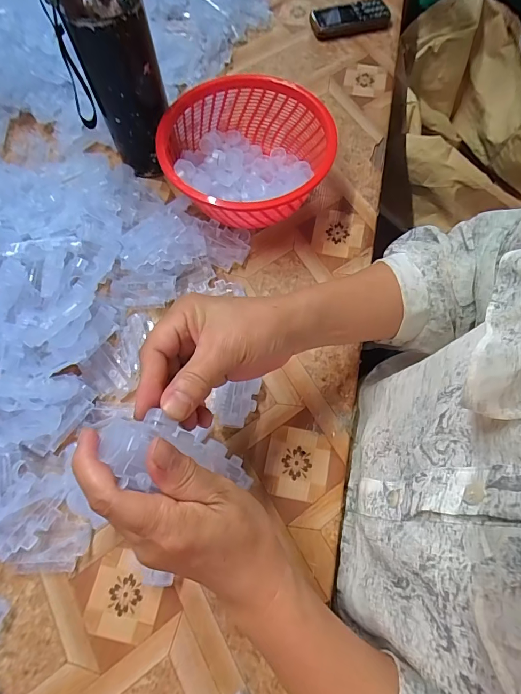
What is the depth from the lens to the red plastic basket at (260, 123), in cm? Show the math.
Edges: (156, 149), (337, 149)
Real size across the line of sight: about 20.2 cm
Size in pixels = 337 - 156 = 181 px
Focal length: about 400 px
Depth = focal length * real size / size in pixels = 400 * 20.2 / 181 = 44.6 cm
